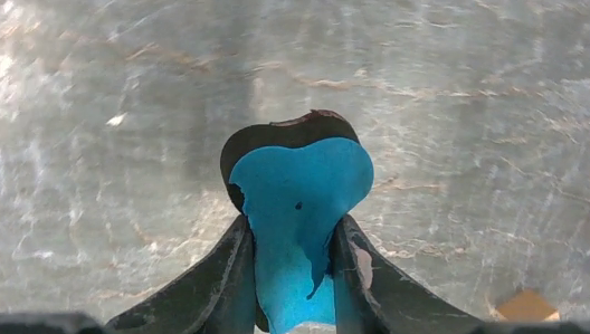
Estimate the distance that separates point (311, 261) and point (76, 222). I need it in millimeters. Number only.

116

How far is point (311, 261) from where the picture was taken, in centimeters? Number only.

13.5

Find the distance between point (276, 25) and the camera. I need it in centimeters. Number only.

19.9

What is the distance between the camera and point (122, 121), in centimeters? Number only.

19.4

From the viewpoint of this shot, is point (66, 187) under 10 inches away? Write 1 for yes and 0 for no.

1

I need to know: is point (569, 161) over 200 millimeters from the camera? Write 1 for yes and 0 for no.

1

